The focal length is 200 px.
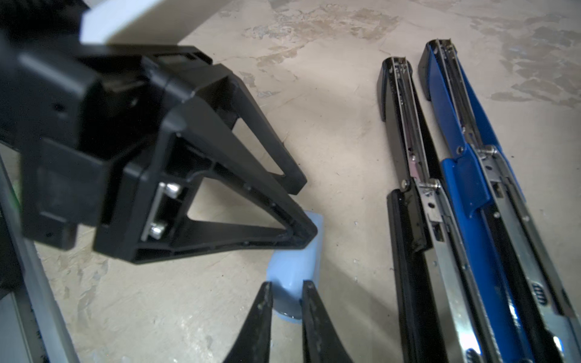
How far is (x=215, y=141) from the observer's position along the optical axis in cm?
6.8

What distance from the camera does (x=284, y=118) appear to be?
219 mm

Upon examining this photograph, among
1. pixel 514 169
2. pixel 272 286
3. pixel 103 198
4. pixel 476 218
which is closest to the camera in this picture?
pixel 103 198

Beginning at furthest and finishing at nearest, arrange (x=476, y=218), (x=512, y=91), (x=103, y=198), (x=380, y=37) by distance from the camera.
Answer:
(x=380, y=37) → (x=512, y=91) → (x=476, y=218) → (x=103, y=198)

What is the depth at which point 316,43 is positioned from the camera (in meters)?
0.291

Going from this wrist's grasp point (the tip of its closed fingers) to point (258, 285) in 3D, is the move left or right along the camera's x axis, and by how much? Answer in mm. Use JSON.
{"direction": "left", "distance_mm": 18}

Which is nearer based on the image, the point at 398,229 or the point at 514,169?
the point at 398,229

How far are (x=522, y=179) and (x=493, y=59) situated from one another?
159mm

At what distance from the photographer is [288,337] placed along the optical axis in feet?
0.402

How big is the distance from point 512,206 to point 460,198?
0.085 ft

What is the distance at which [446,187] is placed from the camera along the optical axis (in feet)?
0.437

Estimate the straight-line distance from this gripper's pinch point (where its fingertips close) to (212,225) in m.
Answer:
0.046

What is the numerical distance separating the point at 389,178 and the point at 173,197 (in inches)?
6.20

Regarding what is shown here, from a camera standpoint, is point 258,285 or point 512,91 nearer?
point 258,285

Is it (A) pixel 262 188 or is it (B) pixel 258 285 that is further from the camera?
(B) pixel 258 285

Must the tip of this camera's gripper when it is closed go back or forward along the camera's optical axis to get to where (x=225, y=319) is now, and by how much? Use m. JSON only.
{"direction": "forward", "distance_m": 0.036}

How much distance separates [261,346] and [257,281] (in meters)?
0.081

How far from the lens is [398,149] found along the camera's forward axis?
0.159m

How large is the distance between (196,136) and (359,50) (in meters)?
0.281

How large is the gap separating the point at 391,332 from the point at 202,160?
135mm

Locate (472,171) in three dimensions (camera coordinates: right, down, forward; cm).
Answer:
(12.5, -0.4, 13.8)

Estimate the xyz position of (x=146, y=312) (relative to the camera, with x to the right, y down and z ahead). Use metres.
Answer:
(-0.094, 0.084, 0.137)

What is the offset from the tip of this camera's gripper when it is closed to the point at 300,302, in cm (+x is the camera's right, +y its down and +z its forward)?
(0.7, 0.4, 0.2)

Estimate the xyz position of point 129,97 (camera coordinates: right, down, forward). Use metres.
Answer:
(-0.050, -0.024, 0.065)

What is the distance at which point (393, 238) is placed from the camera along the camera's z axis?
0.465 feet

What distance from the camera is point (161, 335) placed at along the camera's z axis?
0.426 ft

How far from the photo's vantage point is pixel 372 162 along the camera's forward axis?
0.179 meters
